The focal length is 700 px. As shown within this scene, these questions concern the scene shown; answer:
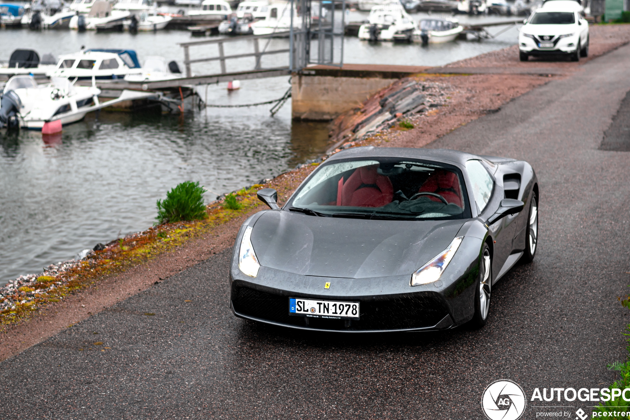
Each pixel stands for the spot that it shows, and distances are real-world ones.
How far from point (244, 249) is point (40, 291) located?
2815 millimetres

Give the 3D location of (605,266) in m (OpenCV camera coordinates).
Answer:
(2.89, 0.57, 6.91)

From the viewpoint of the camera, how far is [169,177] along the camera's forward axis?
60.8ft

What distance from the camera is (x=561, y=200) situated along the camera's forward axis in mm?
9605

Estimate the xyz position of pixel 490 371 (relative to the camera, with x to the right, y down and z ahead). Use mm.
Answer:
(1196, 1097, 4727)

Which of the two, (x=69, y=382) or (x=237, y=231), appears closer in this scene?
(x=69, y=382)

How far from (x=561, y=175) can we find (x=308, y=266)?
7.38 m

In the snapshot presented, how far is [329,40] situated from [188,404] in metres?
22.4

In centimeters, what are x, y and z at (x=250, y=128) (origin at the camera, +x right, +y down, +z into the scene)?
(-247, -311, 2646)

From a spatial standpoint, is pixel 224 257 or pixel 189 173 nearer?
pixel 224 257

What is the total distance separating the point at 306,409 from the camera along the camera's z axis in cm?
424

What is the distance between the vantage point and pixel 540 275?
266 inches

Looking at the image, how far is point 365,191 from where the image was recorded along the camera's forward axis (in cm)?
600

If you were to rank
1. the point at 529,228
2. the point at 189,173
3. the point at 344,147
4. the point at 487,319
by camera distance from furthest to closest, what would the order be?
the point at 189,173 → the point at 344,147 → the point at 529,228 → the point at 487,319

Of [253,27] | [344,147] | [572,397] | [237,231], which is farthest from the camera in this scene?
[253,27]

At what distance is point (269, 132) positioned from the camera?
2542cm

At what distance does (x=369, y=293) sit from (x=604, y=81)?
2015cm

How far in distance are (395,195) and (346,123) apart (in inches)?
686

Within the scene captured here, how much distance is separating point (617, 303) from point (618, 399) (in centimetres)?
225

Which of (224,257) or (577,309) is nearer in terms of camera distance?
(577,309)

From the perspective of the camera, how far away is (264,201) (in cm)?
621

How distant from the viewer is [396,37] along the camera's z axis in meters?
67.8

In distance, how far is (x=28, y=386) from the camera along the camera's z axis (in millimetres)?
4698
